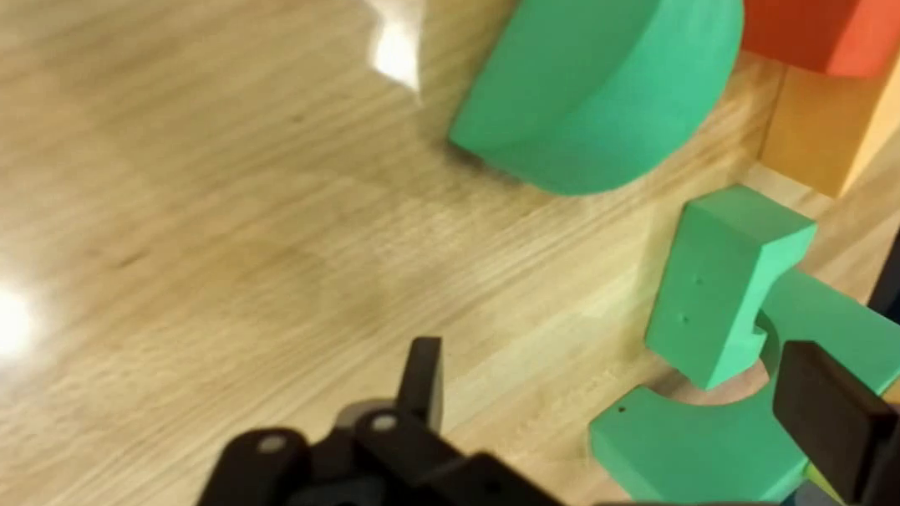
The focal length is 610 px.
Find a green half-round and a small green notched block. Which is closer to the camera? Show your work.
Green half-round: pixel (607, 84), depth: about 13.0 cm
Small green notched block: pixel (714, 286), depth: about 24.5 cm
Comparison: 13.0 < 24.5
Answer: green half-round
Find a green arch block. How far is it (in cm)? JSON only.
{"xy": [698, 452], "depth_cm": 27.7}
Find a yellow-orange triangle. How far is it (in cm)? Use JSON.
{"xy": [815, 135], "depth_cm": 23.3}
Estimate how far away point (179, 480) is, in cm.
17.0
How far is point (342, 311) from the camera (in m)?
0.172
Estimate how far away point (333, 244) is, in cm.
15.9
